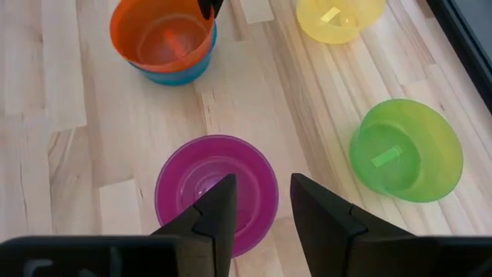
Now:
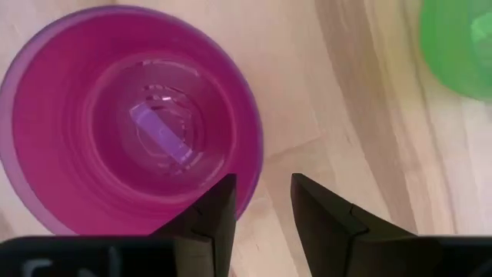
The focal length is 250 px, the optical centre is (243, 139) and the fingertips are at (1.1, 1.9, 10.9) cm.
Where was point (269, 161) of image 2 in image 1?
[276, 222]
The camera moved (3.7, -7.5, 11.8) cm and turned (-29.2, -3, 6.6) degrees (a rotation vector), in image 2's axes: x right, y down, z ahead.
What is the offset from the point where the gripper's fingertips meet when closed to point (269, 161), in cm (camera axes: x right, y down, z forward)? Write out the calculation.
Match in image 1: (276, 222)
Lens distortion: small
Without the rotation = (276, 222) rotated by (29.2, 3, -6.6) degrees = (290, 87)
Disparity in y = 87 - 161 = -74 px
Pixels from centre = 87 - 139 = -52 px
Depth = (focal length * move down - pixels from centre * move ahead) / disparity = (250 * (-7.5) - (-52) * 11.8) / (-74) = (-1875 - (-613.6)) / (-74) = -1261.4 / (-74) = 17.0 cm
Right of the camera = (x - centre x) * depth / focal length = (269 - 243) * 17.0 / 250 = 1.8 cm
Down from the camera = (y - centre y) * depth / focal length = (161 - 139) * 17.0 / 250 = 1.5 cm
From the fingertips = (right, down, depth) - fingertips = (1.8, 1.5, 17.0) - (1.1, 1.9, 10.9) = (0.7, -0.4, 6.1) cm
Between the fingers? no
